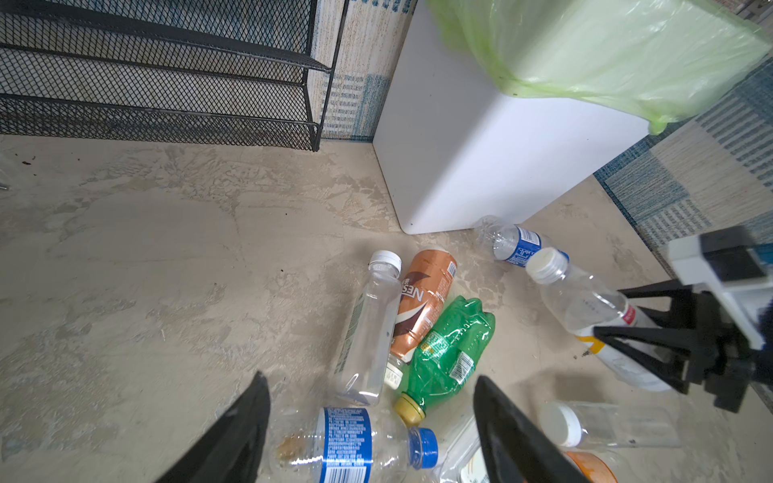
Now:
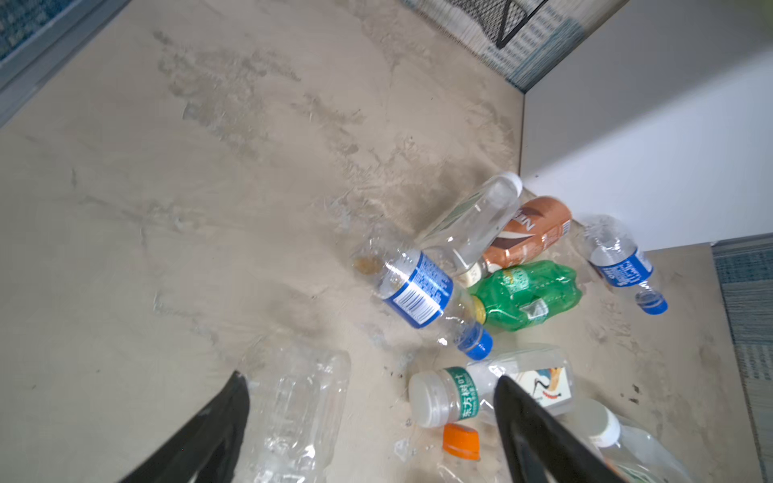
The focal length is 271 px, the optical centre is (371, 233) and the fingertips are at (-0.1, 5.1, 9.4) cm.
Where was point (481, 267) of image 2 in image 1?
[396, 365]
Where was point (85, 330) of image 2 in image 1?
out of view
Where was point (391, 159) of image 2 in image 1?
[270, 310]
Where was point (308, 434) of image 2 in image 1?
out of view
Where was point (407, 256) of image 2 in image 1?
[313, 434]
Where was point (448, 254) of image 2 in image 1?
[355, 396]
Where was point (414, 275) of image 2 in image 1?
[327, 452]
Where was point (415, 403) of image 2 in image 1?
out of view
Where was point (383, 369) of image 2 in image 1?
out of view
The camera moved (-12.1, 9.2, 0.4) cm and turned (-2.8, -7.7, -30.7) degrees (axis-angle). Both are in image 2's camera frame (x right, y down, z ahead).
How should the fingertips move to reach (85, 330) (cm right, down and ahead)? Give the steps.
In image 1: out of view, so can't triangulate
Depth ≈ 18.4 cm
Right of the camera ≈ -19.5 cm
Down from the camera ≈ 6.2 cm
Offset = (right, down, depth) − fingertips = (-19.5, 6.2, 18.4) − (-0.1, 5.1, 9.4) = (-19.4, 1.1, 9.0) cm
Between the fingers? no
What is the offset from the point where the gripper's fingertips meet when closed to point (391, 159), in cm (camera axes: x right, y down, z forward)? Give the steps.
In image 1: (270, 310)
Lens distortion: small
Without the rotation = (270, 310) rotated by (2.8, 7.7, 30.7) degrees = (289, 244)
Disparity in x = 289 − 391 = -102 px
Pixels from centre = 289 − 371 = -82 px
Depth = (focal length × move right − pixels from centre × move ahead) / disparity = (271 × (-12.1) − (-82) × 0.4) / (-102) = (-3279.1 − (-32.8)) / (-102) = -3246.3 / (-102) = 31.8 cm
Right of the camera ≈ 2.3 cm
Down from the camera ≈ -8.2 cm
Offset = (right, down, depth) − fingertips = (2.3, -8.2, 31.8) − (-0.1, 5.1, 9.4) = (2.4, -13.3, 22.4) cm
Between the fingers? no
